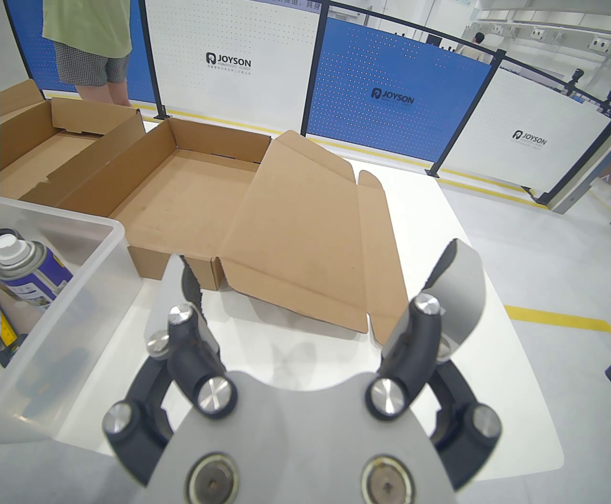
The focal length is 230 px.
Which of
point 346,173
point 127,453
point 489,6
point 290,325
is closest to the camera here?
point 127,453

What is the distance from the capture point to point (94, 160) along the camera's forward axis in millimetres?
359

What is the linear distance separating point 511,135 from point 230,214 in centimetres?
295.0

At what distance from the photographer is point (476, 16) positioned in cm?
247.8

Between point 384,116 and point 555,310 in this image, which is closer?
point 555,310

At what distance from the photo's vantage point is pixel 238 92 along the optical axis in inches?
84.28

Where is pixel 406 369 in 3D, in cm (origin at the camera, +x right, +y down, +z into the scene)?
(2.7, 3.4, 6.0)

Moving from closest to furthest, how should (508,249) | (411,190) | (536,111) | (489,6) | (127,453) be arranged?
(127,453)
(411,190)
(508,249)
(536,111)
(489,6)

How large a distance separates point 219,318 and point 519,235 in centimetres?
265.3

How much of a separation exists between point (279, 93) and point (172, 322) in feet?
8.18

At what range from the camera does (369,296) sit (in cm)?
32.3

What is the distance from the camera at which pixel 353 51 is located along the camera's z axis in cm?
183.4

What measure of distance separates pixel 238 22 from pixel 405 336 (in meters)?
2.53

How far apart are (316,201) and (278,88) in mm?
2191

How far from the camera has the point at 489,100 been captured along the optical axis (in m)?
1.95

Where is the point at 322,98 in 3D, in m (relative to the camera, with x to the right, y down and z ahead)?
(0.160, -1.347, 2.116)

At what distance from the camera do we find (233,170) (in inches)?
18.42

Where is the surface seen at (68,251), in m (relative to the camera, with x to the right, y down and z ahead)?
(-0.292, 0.011, 0.260)

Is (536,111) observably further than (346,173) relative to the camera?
Yes

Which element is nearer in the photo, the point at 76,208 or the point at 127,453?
the point at 127,453

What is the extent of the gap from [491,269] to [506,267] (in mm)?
174

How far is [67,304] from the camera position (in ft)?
0.53

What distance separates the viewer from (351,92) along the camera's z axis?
2.05 metres
